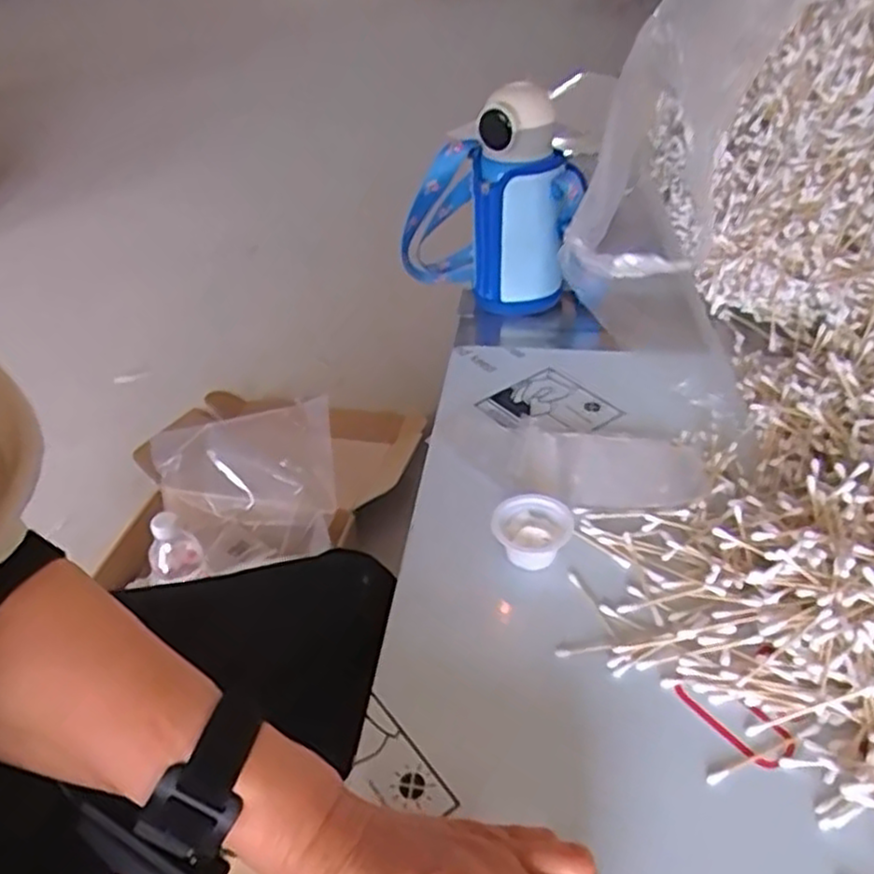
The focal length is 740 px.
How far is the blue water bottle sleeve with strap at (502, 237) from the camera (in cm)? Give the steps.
Opposite edges: (554, 149), (514, 315)
Actual size ≈ 17.8 cm
Apparent size = √((554 − 514)² + (315 − 149)²) = 171 px
Distance from the camera = focal length × actual size / apparent size = 740 × 17.8 / 171 = 77.0 cm
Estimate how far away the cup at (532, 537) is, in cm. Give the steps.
Opposite edges: (490, 527), (574, 527)
Actual size ≈ 5.8 cm
Apparent size = 574 − 490 = 84 px
Distance from the camera = focal length × actual size / apparent size = 740 × 5.8 / 84 = 51.1 cm
